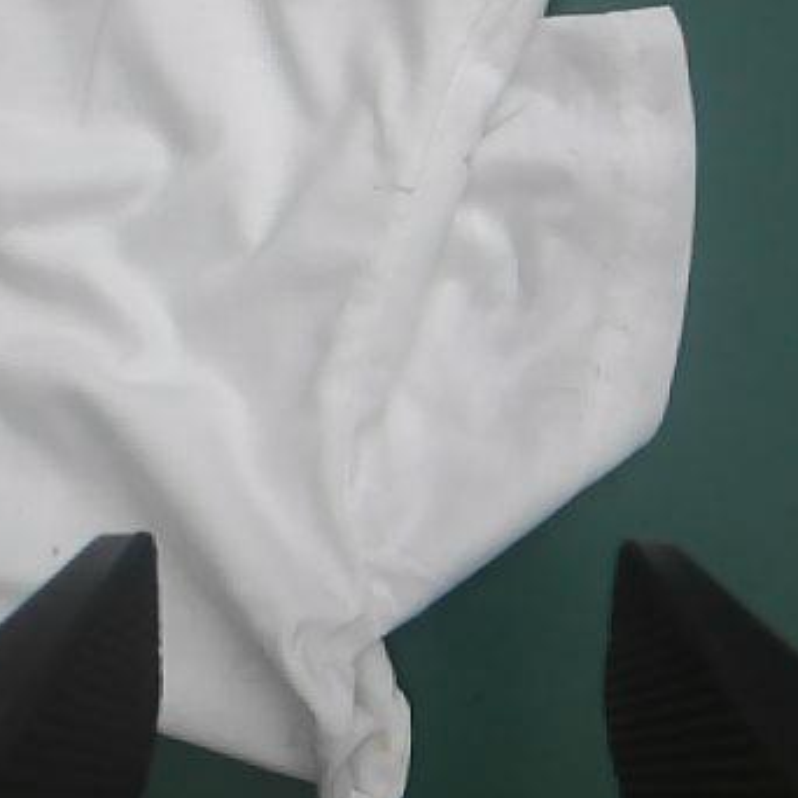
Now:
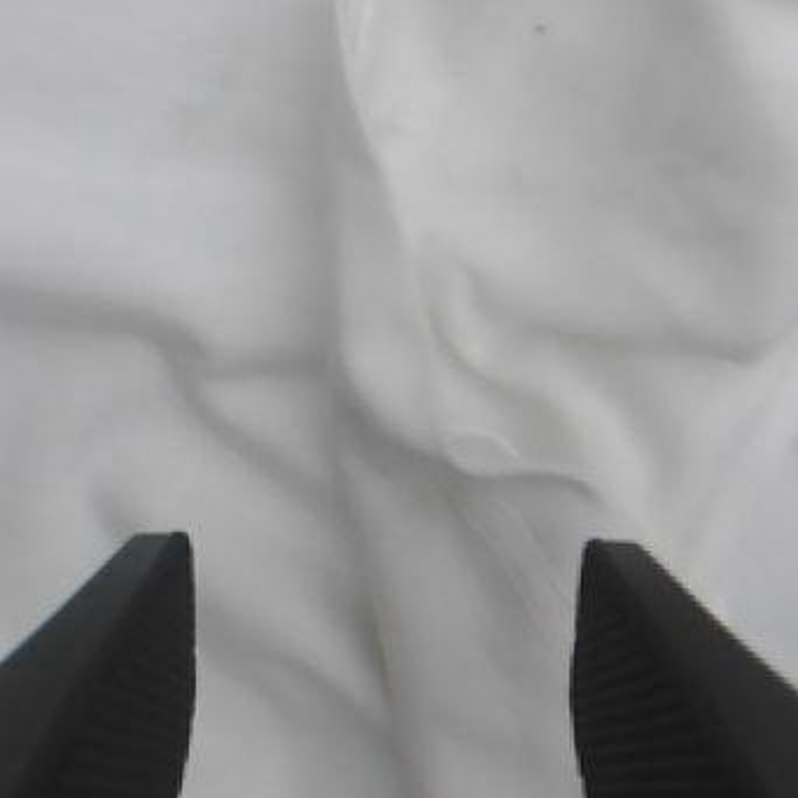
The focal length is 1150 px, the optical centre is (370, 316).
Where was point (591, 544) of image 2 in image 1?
on the gripper
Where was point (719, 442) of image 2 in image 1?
[277, 230]
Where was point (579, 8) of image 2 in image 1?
[175, 29]
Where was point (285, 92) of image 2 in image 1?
[36, 88]
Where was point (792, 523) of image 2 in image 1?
[320, 266]
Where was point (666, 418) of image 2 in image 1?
[249, 223]
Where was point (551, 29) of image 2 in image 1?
[164, 40]
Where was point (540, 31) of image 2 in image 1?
[158, 42]
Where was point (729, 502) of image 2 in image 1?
[288, 262]
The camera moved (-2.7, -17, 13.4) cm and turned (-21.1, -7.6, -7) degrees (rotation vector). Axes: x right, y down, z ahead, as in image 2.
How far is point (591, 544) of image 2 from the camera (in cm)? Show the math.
Same point in image 1: it moves with the camera, so can't triangulate
Estimated depth ≈ 11.7 cm
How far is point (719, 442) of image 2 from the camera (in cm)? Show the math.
Same point in image 1: (277, 230)
Lens distortion: small
Without the rotation = (277, 230) rotated by (21.1, 7.6, 7) degrees = (470, -231)
Parallax in y = -231 - 442 = -673 px
Pixels from centre = -231 - 316 = -547 px
Depth = (focal length * move down - pixels from centre * move ahead) / parallax = (1150 * (-17) - (-547) * 13.4) / (-673) = (-19550 - (-7329.8)) / (-673) = -12220.2 / (-673) = 18.2 cm
